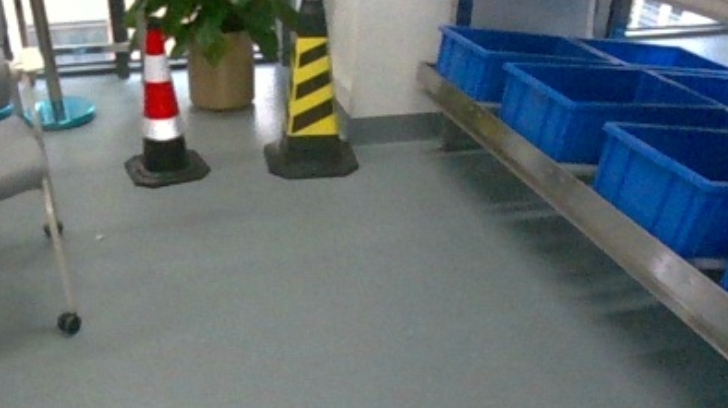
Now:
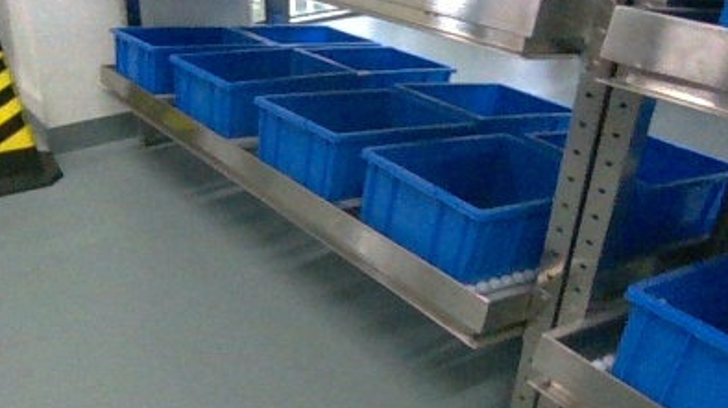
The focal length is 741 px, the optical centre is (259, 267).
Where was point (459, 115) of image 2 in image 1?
out of view
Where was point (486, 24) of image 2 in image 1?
out of view
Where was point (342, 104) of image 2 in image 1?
[708, 143]
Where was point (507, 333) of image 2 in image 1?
out of view
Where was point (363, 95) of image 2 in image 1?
out of view
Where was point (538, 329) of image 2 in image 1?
out of view
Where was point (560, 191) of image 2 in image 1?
out of view
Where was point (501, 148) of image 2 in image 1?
out of view
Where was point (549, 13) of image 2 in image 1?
out of view
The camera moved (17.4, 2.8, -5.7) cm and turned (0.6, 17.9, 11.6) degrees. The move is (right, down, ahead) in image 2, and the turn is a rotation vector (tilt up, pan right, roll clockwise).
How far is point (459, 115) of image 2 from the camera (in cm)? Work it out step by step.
In image 1: out of view, so can't triangulate
Depth ≈ 197.2 cm
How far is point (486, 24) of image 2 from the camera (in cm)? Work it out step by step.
In image 1: out of view, so can't triangulate
Depth ≈ 116.2 cm
